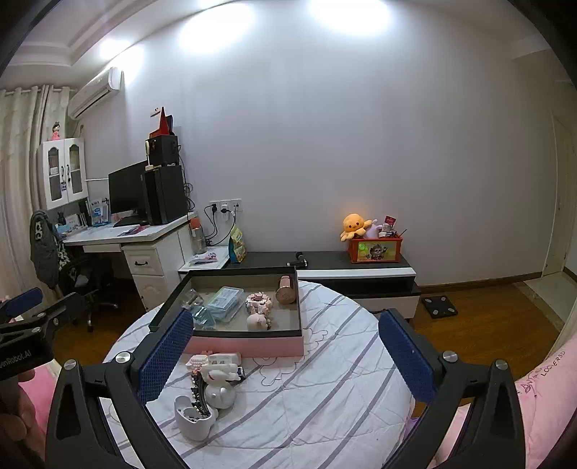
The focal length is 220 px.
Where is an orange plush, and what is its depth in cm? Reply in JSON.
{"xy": [353, 225], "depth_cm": 130.5}
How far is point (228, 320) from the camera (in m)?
0.433
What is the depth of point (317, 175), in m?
1.388
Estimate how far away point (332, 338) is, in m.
0.374
